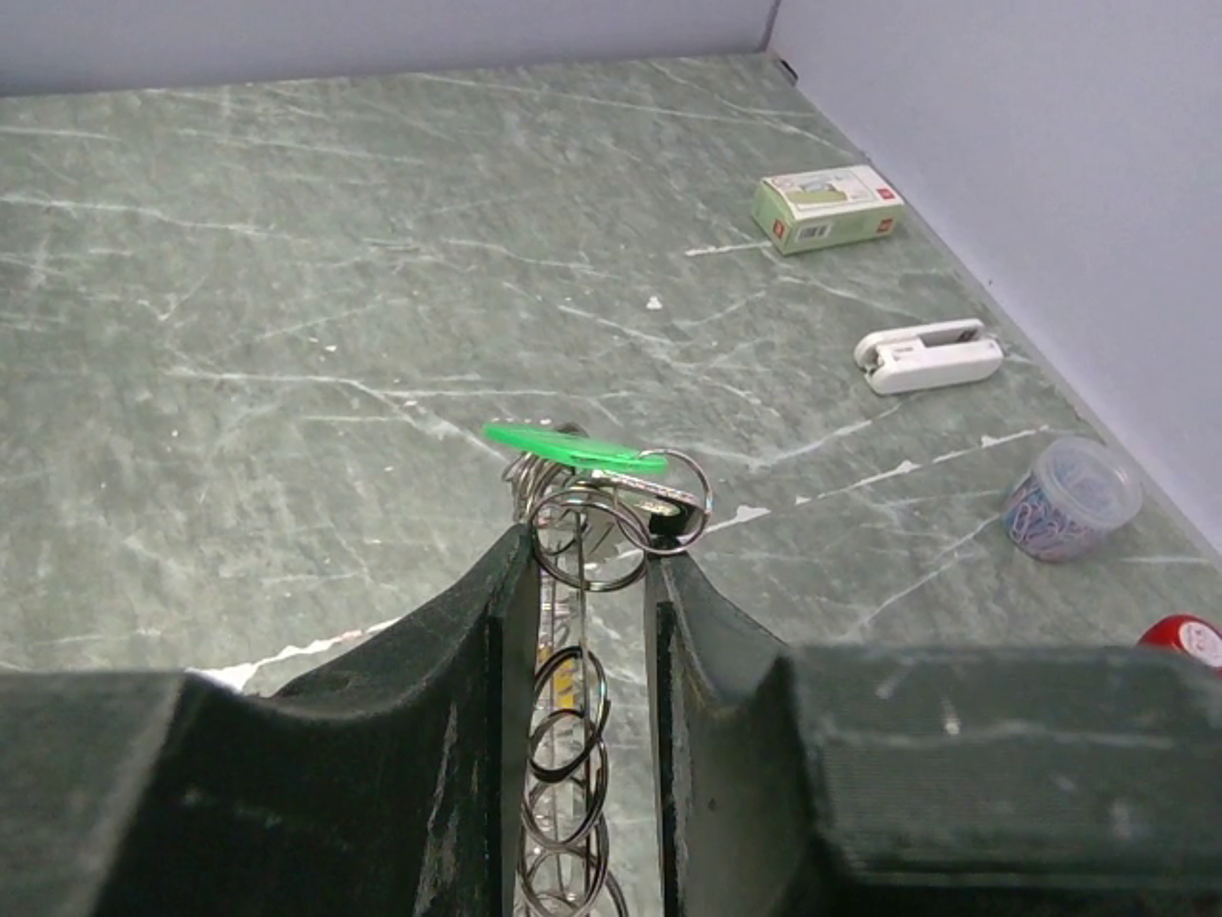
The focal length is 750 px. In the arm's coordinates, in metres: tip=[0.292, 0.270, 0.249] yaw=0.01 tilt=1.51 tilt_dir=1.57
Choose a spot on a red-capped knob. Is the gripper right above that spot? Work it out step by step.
Red-capped knob: pixel (1186, 635)
Where the gripper would land: (609, 538)
Error right in the image ≈ 0.304 m
Error up in the image ≈ 0.066 m (measured in the arm's xy plane; from this camera angle, the point appears below the landing spot)
Image right, in the arm's axes = (cos(yaw), sin(yaw)) = (cos(0.01), sin(0.01)) = (1.000, 0.010)
Image up, in the arm's axes = (-sin(yaw), cos(yaw)) = (-0.010, 1.000)
Move = error right × image right + error up × image up = 0.304 × (1.000, 0.010) + 0.066 × (-0.010, 1.000) = (0.303, 0.069) m
New position = tip + move = (0.292, 0.270) + (0.303, 0.069) = (0.595, 0.339) m
Length of the move = √(0.303² + 0.069²) = 0.311 m
Lined up (within 0.02 m)? 0.311 ≥ 0.02, so no
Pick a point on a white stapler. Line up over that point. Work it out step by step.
White stapler: pixel (940, 354)
Where the gripper would land: (609, 538)
Error right in the image ≈ 0.255 m
Error up in the image ≈ 0.286 m
Image right, in the arm's axes = (cos(yaw), sin(yaw)) = (cos(0.01), sin(0.01)) = (1.000, 0.010)
Image up, in the arm's axes = (-sin(yaw), cos(yaw)) = (-0.010, 1.000)
Move = error right × image right + error up × image up = 0.255 × (1.000, 0.010) + 0.286 × (-0.010, 1.000) = (0.252, 0.289) m
New position = tip + move = (0.292, 0.270) + (0.252, 0.289) = (0.544, 0.559) m
Length of the move = √(0.252² + 0.289²) = 0.383 m
Lined up to begin with (within 0.02 m)? 0.383 ≥ 0.02, so no
